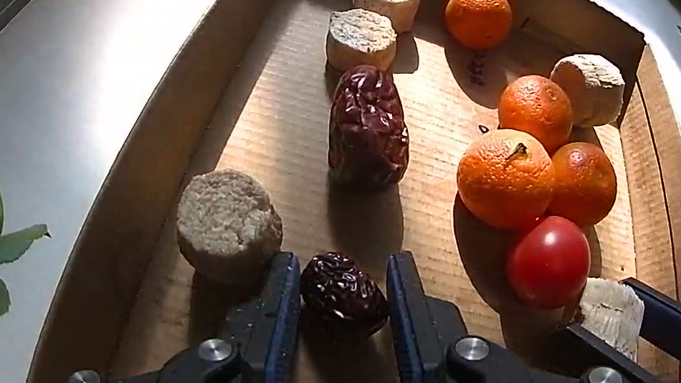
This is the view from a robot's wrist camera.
What's the z-distance of the dark date near 368,153 from the camera? Tell me briefly.
=> Close to 13.1 centimetres.
Is the width of the dark date near 368,153 above 1 centimetre?
=> yes
Estimate the real-world distance between the red tomato near 547,263 and the dark date near 368,153. Tell me briefly.
=> About 6.7 centimetres apart.
